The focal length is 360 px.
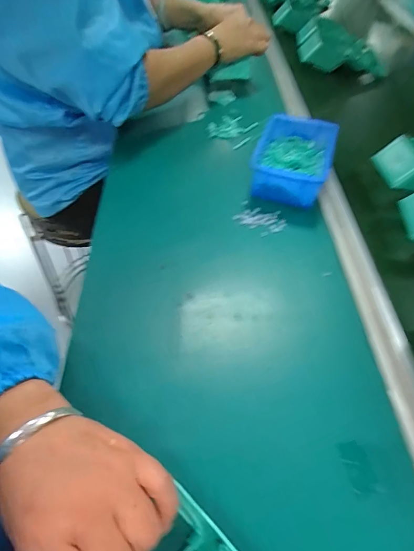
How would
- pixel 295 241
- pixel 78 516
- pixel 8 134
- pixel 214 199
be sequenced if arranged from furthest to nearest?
pixel 8 134, pixel 214 199, pixel 295 241, pixel 78 516

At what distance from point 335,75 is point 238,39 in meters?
0.29

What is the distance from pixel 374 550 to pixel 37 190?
0.76 m

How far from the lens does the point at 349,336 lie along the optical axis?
364 millimetres

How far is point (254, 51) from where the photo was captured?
66.4cm

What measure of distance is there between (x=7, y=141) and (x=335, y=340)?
68.6 centimetres

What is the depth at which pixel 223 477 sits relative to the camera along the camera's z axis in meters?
0.30

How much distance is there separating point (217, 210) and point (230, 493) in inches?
12.58

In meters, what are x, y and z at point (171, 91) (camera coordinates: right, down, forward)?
(-0.058, -0.301, 0.583)

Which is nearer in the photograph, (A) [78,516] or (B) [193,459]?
(A) [78,516]

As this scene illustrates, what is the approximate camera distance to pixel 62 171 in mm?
679

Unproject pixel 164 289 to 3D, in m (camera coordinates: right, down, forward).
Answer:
(-0.046, 0.015, 0.390)

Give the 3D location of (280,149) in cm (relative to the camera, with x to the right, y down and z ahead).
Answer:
(11.1, -19.0, 53.6)

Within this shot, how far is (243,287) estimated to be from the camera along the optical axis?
40.2 centimetres

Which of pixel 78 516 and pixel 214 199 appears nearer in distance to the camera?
pixel 78 516

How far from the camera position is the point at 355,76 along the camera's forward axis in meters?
0.81

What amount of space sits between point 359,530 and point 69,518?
0.706 feet

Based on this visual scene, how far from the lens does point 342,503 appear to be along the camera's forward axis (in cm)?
28.0

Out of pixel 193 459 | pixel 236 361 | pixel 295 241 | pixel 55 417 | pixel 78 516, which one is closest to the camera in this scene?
pixel 78 516

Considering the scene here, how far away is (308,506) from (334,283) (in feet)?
0.72

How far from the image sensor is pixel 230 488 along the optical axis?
29.7cm

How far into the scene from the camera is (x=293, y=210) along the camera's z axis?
473 mm

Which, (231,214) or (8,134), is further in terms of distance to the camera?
(8,134)
